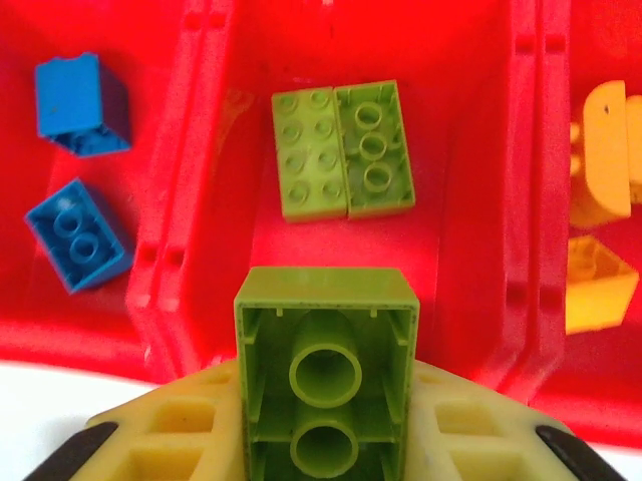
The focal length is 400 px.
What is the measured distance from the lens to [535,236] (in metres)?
0.128

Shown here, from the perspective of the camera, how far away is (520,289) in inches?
4.96

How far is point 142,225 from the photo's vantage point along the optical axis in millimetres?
137

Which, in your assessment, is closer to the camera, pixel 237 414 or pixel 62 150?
pixel 237 414

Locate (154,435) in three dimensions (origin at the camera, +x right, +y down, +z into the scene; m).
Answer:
(-0.025, 0.030, 0.061)

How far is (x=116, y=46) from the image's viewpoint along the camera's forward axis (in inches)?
8.22

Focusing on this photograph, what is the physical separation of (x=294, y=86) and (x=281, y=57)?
0.020 metres

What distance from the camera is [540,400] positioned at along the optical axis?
0.510ft

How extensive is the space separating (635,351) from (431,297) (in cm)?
10.4

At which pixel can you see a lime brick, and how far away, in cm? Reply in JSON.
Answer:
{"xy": [326, 376], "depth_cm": 7.5}

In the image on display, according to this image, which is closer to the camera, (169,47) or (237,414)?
(237,414)

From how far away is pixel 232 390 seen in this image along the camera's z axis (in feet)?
0.247

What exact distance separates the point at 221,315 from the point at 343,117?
0.113m

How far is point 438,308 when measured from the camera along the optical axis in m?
0.193

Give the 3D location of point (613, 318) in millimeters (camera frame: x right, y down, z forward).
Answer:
(134, 35, 177)

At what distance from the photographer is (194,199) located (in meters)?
0.138

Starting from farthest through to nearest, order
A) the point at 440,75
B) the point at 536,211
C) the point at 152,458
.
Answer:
the point at 440,75 → the point at 536,211 → the point at 152,458

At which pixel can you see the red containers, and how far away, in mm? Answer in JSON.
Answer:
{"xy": [181, 200], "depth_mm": 137}

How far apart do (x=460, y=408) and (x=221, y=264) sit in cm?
11.8
